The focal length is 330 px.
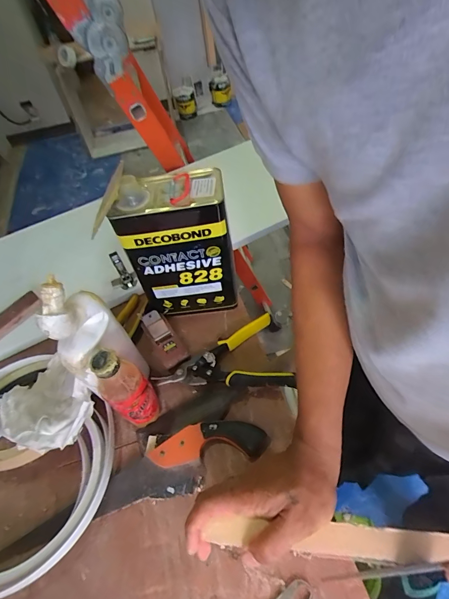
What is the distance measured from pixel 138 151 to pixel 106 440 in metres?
2.365

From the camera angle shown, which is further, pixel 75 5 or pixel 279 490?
pixel 75 5

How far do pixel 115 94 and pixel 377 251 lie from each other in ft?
2.364

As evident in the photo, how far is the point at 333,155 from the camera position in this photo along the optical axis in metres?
0.213

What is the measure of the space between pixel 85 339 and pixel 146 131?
0.594 metres

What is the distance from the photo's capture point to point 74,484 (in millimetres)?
478

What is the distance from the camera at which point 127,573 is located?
0.406 metres

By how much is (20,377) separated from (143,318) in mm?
241

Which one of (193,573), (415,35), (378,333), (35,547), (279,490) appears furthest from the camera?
(35,547)

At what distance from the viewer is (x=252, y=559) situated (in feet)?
0.926

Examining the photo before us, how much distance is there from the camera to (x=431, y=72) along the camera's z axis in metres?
0.145

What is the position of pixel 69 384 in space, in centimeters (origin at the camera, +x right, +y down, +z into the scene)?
(-22.9, 12.6, 48.7)

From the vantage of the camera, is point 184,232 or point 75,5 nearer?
point 184,232

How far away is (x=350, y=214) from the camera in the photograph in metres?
0.242

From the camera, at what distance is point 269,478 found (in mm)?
307

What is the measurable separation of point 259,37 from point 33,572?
1.853 ft

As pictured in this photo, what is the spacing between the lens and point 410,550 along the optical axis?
27.7 cm

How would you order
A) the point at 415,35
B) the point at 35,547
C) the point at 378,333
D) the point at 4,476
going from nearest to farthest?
the point at 415,35 → the point at 378,333 → the point at 35,547 → the point at 4,476

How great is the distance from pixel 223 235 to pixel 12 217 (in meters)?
2.124

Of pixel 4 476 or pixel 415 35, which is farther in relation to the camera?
pixel 4 476

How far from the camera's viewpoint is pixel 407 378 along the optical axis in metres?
0.256

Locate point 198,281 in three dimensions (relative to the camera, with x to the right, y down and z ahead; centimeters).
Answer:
(-4.4, -3.1, 55.2)

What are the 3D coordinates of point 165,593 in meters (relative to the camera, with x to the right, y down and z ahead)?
(-0.070, 0.350, 0.390)
